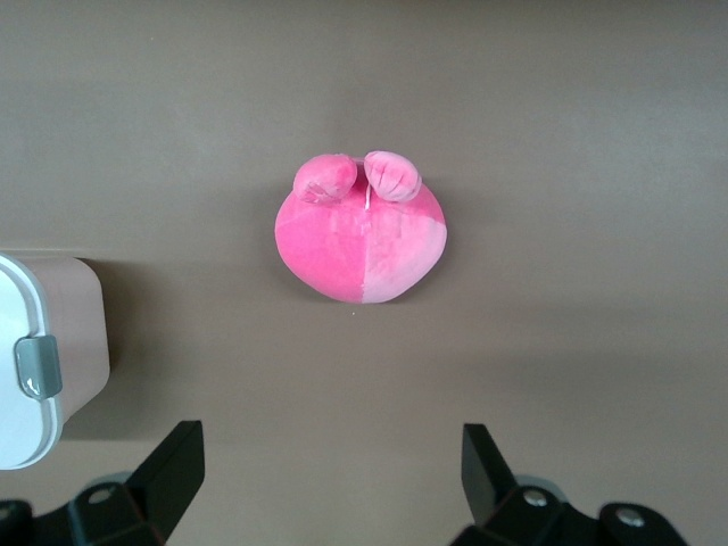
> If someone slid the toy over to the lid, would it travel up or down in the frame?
Down.
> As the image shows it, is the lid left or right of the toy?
Left.
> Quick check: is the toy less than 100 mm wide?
No.
